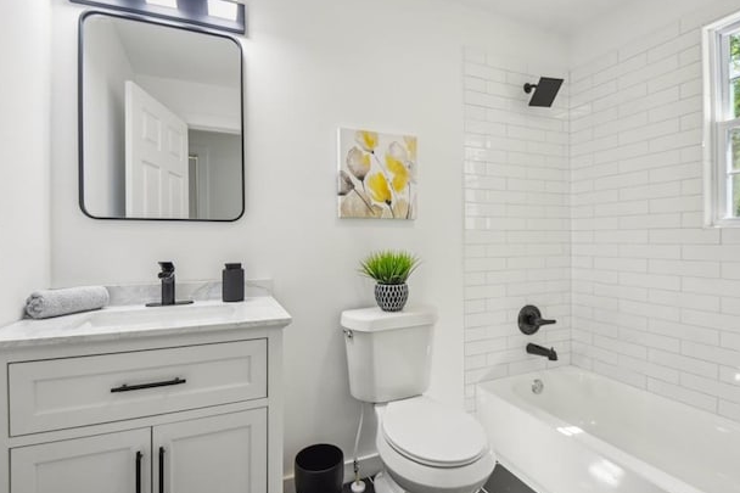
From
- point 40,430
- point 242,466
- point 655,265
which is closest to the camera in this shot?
point 40,430

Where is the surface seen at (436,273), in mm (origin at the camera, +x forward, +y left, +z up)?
(2128, -364, -147)

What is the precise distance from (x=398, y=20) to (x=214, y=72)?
101cm

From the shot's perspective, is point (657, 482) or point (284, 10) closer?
point (657, 482)

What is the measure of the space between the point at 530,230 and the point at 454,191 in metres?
0.60

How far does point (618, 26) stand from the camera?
2.26 metres

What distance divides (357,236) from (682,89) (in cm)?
180

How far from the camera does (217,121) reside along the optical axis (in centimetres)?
166

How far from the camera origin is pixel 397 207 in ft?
6.59

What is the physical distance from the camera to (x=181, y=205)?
1.60m

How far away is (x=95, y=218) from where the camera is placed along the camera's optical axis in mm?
1472

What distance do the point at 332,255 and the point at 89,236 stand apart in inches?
39.2

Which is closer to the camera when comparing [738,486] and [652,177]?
[738,486]

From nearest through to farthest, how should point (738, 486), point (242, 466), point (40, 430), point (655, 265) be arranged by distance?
point (40, 430) < point (242, 466) < point (738, 486) < point (655, 265)

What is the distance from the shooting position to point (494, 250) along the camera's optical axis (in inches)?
90.3

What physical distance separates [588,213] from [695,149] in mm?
637

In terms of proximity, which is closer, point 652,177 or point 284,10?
point 284,10

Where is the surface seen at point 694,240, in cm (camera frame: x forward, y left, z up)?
(192, -159, 3)

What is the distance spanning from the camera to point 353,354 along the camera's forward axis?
1.75 m

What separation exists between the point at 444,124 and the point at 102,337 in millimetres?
1852

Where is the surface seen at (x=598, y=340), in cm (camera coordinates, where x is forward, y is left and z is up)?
(239, -140, -57)

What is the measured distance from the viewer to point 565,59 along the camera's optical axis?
8.38ft

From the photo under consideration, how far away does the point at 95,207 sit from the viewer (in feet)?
4.83
